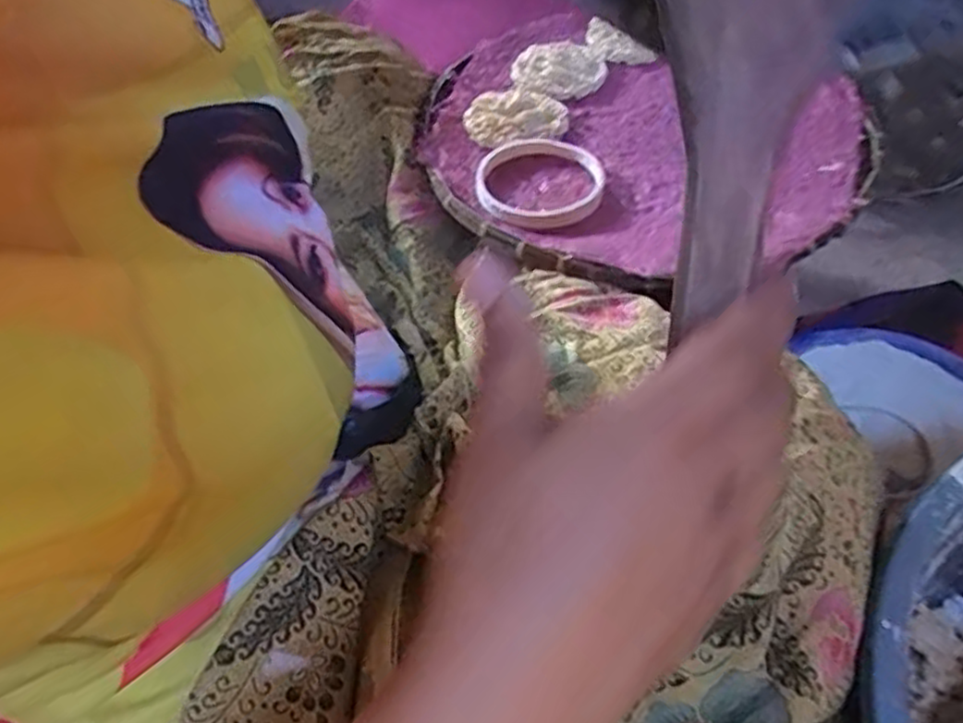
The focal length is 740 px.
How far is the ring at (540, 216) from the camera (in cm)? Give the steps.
Opposite edges: (475, 182), (606, 182)
Physical size ≈ 9.1 cm
Apparent size = 606 - 475 = 131 px
Distance = focal length * physical size / apparent size = 740 * 9.1 / 131 = 51.4 cm
